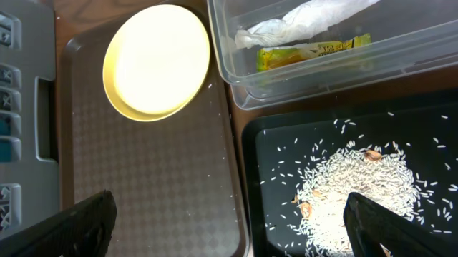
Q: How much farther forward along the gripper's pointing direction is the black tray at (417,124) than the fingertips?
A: 16.2 cm
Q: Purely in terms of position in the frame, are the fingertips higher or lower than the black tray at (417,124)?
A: lower
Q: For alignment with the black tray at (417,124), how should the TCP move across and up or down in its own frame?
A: right 21.0 cm, down 3.2 cm
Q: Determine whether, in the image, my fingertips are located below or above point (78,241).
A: above
